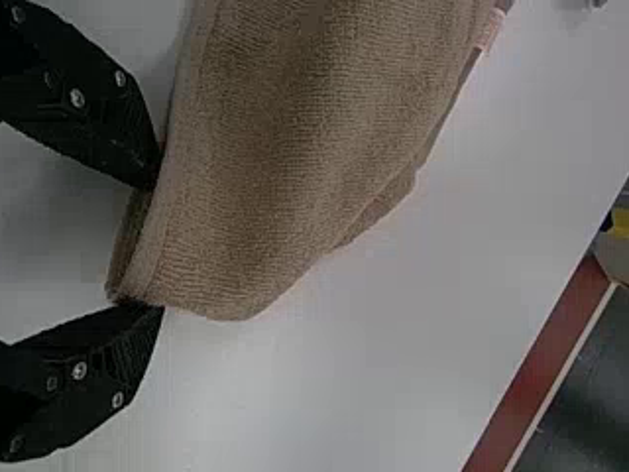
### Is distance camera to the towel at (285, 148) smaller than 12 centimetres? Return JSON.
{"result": false}

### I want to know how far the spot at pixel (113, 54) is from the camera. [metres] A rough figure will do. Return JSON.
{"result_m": 0.17}

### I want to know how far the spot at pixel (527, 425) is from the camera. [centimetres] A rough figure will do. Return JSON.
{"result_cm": 252}

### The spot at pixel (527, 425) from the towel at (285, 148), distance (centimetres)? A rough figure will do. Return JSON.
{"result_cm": 290}

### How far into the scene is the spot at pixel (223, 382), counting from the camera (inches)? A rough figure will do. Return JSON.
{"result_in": 10}

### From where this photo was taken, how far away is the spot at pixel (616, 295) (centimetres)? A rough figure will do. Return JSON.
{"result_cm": 275}

